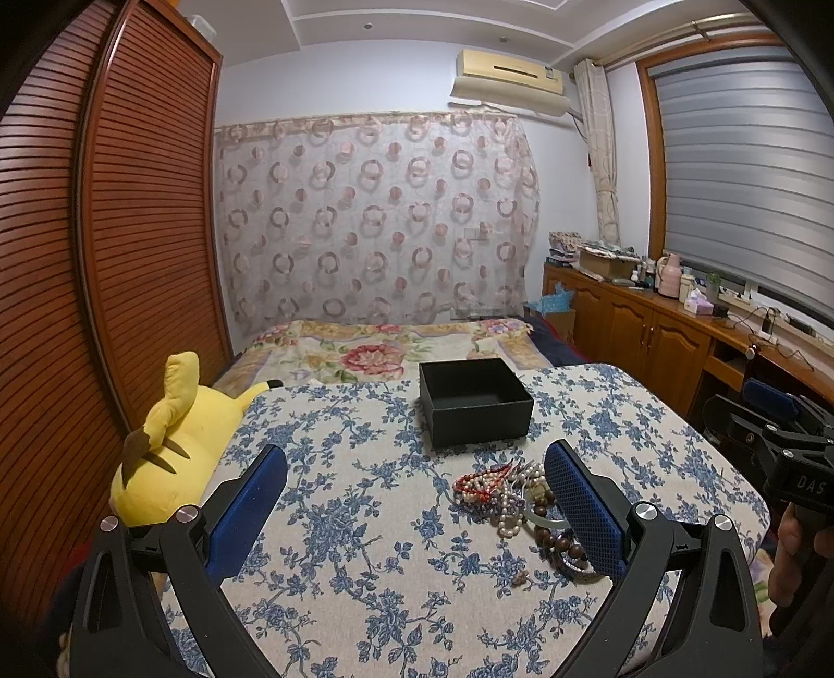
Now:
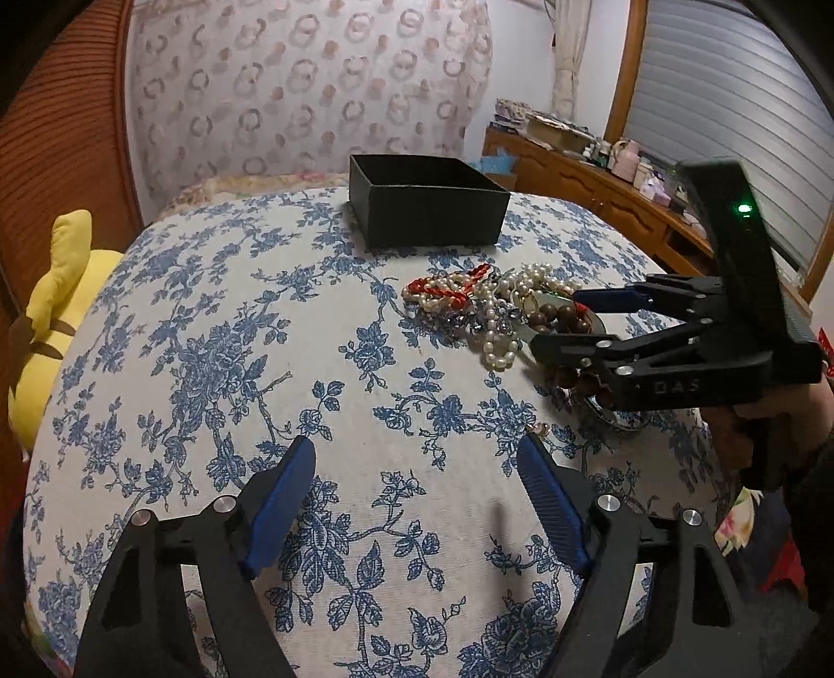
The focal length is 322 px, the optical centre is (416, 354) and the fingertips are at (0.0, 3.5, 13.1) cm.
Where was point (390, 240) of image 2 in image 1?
[448, 442]
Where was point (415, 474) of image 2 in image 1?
[446, 594]
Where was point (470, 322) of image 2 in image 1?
[493, 508]
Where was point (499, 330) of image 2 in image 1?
[509, 513]
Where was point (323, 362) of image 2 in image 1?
[401, 531]
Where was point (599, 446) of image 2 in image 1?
[567, 582]
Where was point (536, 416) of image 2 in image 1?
[525, 565]
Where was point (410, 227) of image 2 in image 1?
[462, 434]
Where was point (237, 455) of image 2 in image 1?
[348, 577]
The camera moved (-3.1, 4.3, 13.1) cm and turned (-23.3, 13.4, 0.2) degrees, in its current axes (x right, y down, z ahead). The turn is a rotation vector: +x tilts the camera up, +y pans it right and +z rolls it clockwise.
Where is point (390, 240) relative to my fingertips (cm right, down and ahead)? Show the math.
Match in image 1: (448, 442)
Lens distortion: too large to triangulate
Depth ≈ 26.1 cm
Right of the camera ≈ -2.2 cm
Down from the camera ≈ -9.8 cm
From the fingertips = (right, down, depth) - fingertips = (-2.2, -9.8, 26.1) - (0.0, 3.5, 13.1) = (-2.2, -13.3, 13.0) cm
Would closing now pinch that exact spot? no
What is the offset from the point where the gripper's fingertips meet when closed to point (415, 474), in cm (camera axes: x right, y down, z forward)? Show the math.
Match in image 1: (446, 594)
Lens distortion: too large to triangulate
Depth ≈ 13.5 cm
Right of the camera ≈ -0.1 cm
Down from the camera ≈ 5.3 cm
From the fingertips = (right, down, depth) - fingertips = (-0.1, 5.3, 13.5) - (0.0, 3.5, 13.1) = (-0.1, 1.8, 0.4) cm
Would closing now pinch that exact spot? no
